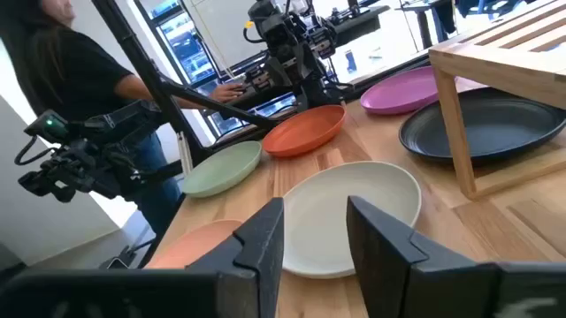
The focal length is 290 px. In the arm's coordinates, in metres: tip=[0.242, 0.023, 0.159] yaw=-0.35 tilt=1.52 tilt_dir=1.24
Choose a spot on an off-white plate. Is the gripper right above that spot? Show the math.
Off-white plate: pixel (320, 217)
Where the gripper would land: below the picture
Error right in the picture ≈ -0.037 m
Error up in the picture ≈ 0.229 m
Picture right, in the arm's axes = (cos(yaw), sin(yaw)) = (cos(-0.35), sin(-0.35)) = (0.939, -0.343)
Picture up, in the arm's axes = (-sin(yaw), cos(yaw)) = (0.343, 0.939)
Move = error right × picture right + error up × picture up = -0.037 × (0.939, -0.343) + 0.229 × (0.343, 0.939) = (0.044, 0.228) m
Goal = tip + move = (0.242, 0.023) + (0.044, 0.228) = (0.286, 0.251) m
Length of the move = √(0.044² + 0.228²) = 0.232 m
Lined up (within 0.02 m)? 0.232 ≥ 0.02, so no
